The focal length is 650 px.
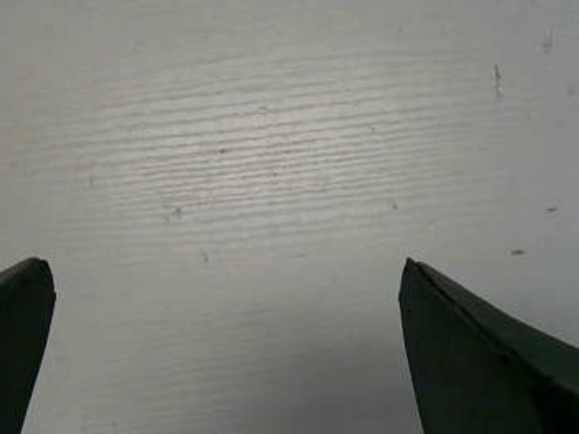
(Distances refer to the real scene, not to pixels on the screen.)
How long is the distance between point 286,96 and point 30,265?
0.537 ft

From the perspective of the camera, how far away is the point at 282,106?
0.276 m

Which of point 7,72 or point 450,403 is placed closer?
point 450,403

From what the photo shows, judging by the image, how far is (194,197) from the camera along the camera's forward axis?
0.278 metres

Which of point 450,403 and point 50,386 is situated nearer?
point 450,403

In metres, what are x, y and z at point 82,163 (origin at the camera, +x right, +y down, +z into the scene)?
(-0.092, -0.024, 0.283)

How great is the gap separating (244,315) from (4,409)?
16.0cm

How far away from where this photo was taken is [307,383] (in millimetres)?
271

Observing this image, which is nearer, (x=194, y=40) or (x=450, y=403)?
(x=450, y=403)

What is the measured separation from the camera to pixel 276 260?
0.900 ft

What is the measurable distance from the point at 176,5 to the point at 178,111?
47 mm

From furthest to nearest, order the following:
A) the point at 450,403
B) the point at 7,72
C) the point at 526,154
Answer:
the point at 7,72
the point at 526,154
the point at 450,403

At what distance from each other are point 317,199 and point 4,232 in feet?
0.463

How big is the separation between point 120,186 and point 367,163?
10.7cm

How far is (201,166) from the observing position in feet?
0.914

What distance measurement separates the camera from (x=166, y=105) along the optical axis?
281 millimetres

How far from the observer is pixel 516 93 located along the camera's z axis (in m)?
0.268

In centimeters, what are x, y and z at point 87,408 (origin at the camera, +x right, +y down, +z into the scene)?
(-8.8, 8.3, 27.9)

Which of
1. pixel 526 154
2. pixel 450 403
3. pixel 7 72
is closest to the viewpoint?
pixel 450 403

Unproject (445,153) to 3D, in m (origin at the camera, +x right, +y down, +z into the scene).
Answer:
(0.064, -0.026, 0.270)

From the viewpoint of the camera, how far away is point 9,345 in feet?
0.393

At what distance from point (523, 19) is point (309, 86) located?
0.091 m

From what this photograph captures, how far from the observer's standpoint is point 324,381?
0.888 ft
